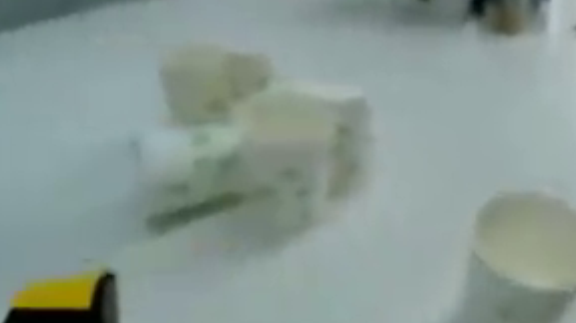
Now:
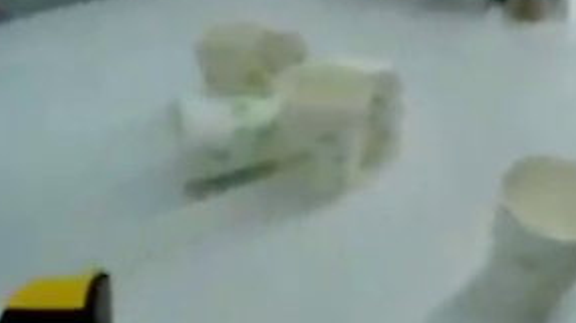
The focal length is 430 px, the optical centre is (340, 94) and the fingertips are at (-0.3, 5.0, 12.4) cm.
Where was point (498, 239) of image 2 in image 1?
[472, 284]
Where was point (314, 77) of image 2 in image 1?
[274, 107]
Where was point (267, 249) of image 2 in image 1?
[230, 288]
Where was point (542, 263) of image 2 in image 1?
[518, 311]
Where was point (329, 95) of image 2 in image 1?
[290, 127]
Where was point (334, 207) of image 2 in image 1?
[300, 243]
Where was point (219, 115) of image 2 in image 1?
[179, 145]
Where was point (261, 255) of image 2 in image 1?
[223, 295]
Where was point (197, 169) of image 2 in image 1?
[157, 204]
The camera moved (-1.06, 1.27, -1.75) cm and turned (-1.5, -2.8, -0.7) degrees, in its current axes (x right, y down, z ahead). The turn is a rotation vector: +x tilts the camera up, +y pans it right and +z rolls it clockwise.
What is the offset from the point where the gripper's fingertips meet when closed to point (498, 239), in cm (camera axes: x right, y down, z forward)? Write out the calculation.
Match in image 1: (472, 284)
Lens distortion: too large to triangulate
Depth ≈ 20.9 cm
Right of the camera ≈ 8.4 cm
Down from the camera ≈ 7.8 cm
Offset = (right, down, depth) − fingertips = (8.4, 7.8, 20.9) − (-0.3, 5.0, 12.4) = (8.7, 2.8, 8.5) cm
Between the fingers? no
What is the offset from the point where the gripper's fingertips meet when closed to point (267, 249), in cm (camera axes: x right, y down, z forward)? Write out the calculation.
Match in image 1: (230, 288)
Lens distortion: too large to triangulate
Depth ≈ 27.5 cm
Right of the camera ≈ -4.9 cm
Down from the camera ≈ 10.5 cm
Offset = (right, down, depth) − fingertips = (-4.9, 10.5, 27.5) − (-0.3, 5.0, 12.4) = (-4.6, 5.5, 15.1) cm
Between the fingers? no
